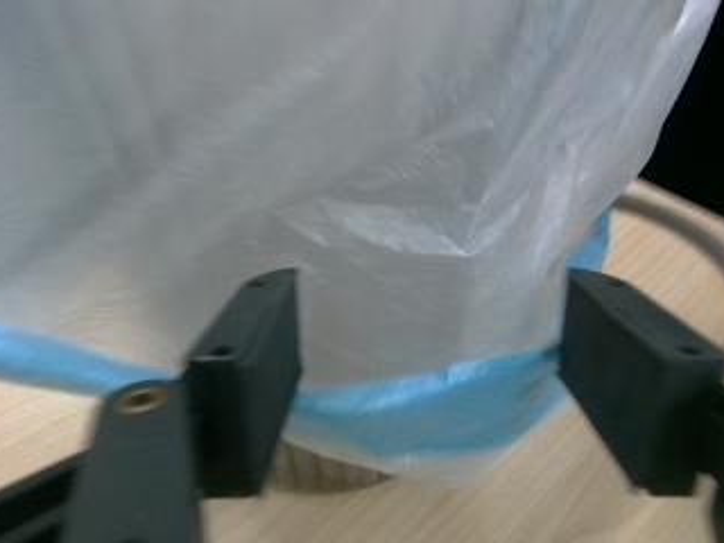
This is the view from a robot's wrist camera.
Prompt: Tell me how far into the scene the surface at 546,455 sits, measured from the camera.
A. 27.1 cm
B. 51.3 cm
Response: A

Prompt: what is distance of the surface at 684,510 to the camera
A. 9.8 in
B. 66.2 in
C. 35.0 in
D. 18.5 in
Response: A

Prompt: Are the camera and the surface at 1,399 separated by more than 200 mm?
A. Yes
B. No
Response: A

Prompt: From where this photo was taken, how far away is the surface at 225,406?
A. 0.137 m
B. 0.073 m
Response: B

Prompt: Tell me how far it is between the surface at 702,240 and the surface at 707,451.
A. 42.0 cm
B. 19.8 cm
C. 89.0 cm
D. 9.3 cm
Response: A

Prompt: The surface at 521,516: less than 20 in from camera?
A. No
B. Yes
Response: B

